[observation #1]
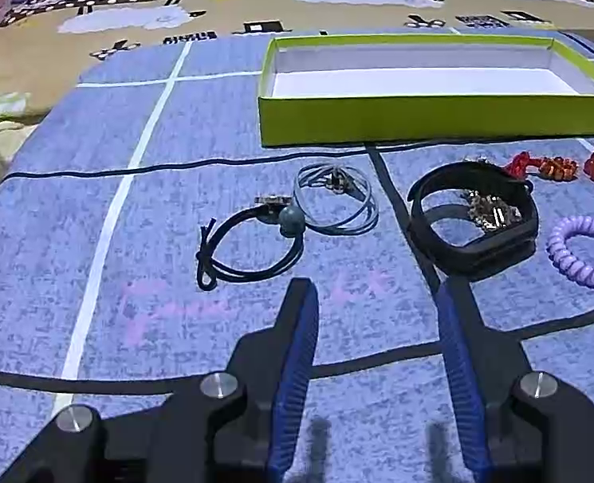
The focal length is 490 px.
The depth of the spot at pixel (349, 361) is 18.1 centimetres.
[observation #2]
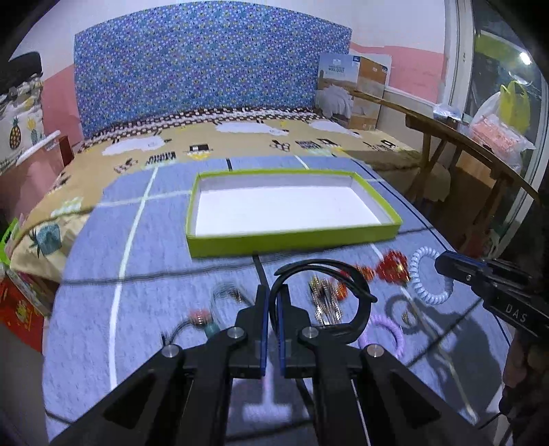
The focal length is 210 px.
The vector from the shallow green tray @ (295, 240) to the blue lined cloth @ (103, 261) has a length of 23.6 centimetres.
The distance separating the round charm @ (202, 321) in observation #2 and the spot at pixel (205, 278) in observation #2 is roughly 5.1 centimetres.
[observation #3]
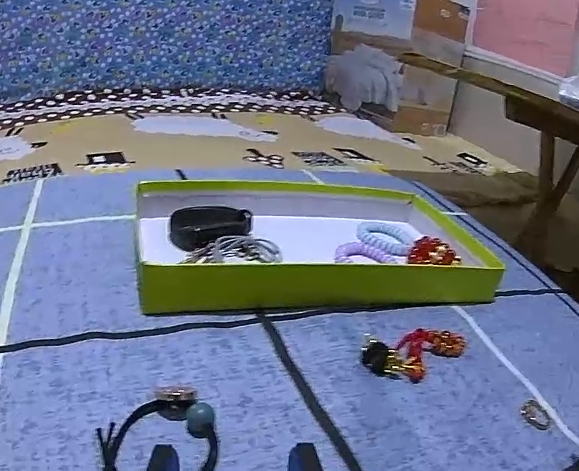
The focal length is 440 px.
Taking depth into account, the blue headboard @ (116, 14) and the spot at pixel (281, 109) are 62.4 centimetres apart.
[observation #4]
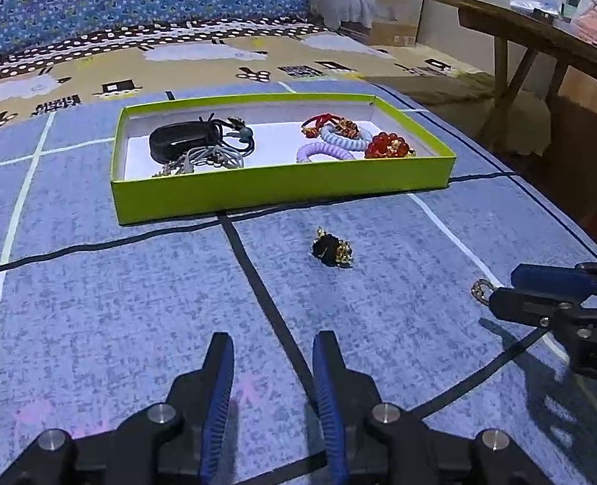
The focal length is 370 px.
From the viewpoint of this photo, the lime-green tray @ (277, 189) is 25.4 centimetres away.
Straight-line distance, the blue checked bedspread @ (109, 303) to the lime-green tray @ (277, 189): 13.4 centimetres.
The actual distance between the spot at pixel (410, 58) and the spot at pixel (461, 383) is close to 123.9 centimetres.
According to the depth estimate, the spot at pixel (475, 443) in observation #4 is 6.8 centimetres from the camera.
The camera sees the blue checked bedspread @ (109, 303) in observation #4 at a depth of 18.0 centimetres.
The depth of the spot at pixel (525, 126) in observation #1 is 30.6 centimetres.
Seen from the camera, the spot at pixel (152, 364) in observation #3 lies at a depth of 21.1 centimetres.
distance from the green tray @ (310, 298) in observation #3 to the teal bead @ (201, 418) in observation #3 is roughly 12.1 centimetres
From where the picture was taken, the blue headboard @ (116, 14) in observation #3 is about 122.3 centimetres away.
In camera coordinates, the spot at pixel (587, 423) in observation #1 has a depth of 6.6 centimetres.
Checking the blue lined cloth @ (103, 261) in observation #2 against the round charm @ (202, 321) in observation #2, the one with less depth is the round charm.
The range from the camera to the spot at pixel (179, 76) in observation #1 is 44.3 centimetres.
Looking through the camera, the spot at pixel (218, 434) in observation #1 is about 7.8 centimetres away.
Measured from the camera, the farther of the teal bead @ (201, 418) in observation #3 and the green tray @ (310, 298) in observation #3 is the green tray.
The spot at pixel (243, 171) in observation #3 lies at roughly 52.5 centimetres from the camera.
